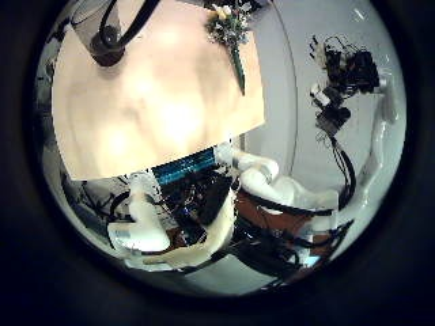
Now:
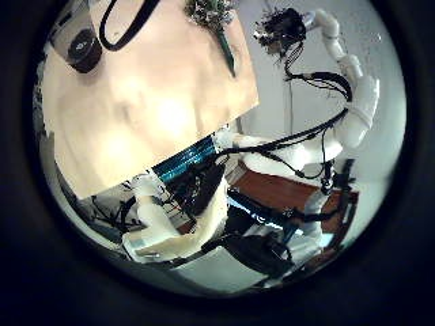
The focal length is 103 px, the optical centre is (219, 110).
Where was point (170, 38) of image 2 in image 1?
[189, 51]
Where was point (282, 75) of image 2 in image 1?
[290, 97]
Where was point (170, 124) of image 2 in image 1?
[176, 131]
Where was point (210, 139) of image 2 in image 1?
[211, 150]
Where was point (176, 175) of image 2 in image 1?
[172, 180]
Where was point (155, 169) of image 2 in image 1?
[154, 170]
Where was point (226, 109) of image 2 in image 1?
[231, 124]
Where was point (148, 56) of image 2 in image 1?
[167, 65]
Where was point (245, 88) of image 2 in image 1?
[252, 108]
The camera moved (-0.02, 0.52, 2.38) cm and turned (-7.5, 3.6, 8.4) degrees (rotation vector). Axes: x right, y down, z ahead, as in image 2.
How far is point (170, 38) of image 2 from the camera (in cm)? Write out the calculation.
In image 1: (189, 51)
Lens distortion: too large to triangulate
Estimated depth ≈ 32.8 cm
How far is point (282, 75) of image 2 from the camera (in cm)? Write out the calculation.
In image 1: (290, 97)
Lens distortion: too large to triangulate
Estimated depth ≈ 91.0 cm
